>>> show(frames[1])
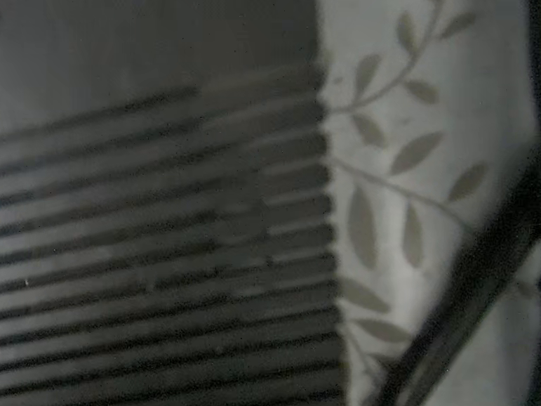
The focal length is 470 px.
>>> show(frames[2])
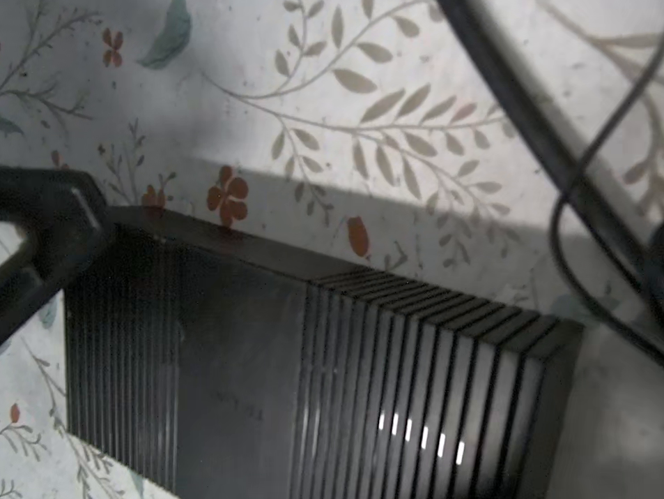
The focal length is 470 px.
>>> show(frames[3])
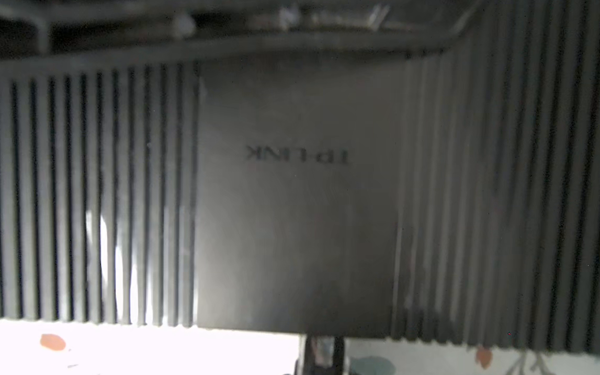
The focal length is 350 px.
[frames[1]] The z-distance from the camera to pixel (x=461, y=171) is 91 millimetres.
